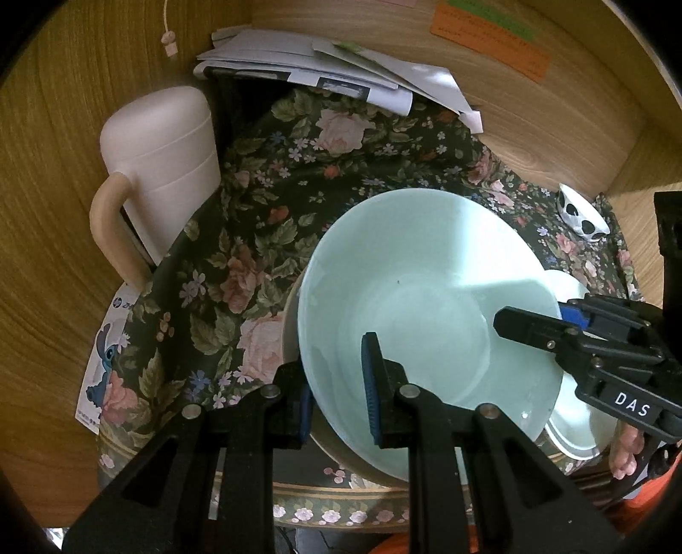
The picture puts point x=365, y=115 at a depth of 9 inches.
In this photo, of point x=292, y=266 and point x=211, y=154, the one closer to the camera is point x=211, y=154.
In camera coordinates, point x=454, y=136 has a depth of 11 inches.
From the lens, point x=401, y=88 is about 7 inches away.
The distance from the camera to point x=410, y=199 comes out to 5 inches.
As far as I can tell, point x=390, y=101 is 7 inches from the camera.
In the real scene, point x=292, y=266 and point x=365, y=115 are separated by 7 inches, point to point.
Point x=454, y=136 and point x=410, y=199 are 9 inches apart.
